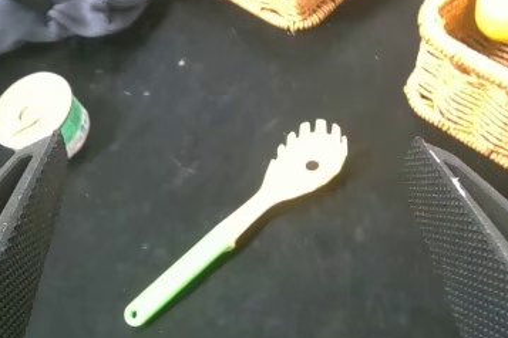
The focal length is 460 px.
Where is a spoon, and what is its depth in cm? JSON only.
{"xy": [306, 164], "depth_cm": 29.8}
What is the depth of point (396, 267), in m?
0.259
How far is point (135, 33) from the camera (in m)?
0.397
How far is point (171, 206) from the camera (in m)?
0.313
